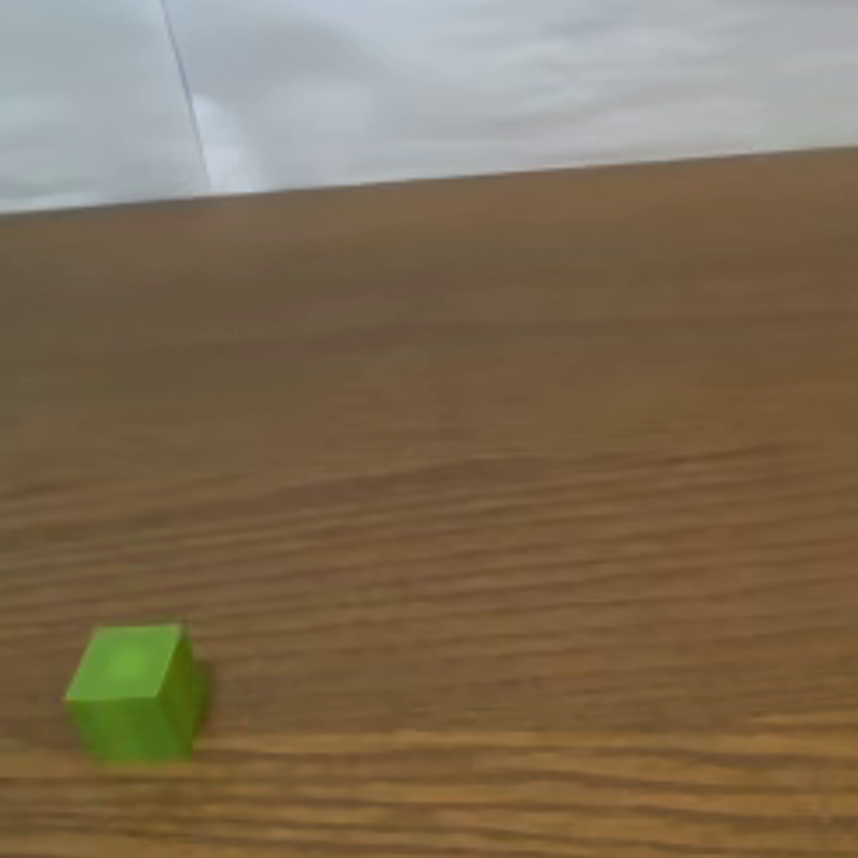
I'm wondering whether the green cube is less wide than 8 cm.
yep

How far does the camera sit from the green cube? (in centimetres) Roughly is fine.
roughly 30 cm

